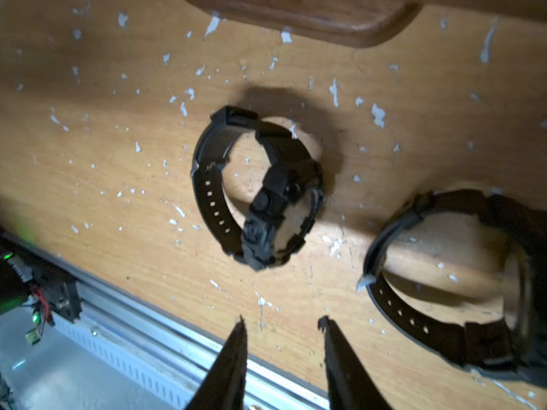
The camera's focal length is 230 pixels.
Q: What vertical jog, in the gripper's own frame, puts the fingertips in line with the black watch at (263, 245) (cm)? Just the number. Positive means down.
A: -2.7
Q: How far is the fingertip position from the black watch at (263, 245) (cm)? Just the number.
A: 3.5
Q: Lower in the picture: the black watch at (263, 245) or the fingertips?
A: the fingertips
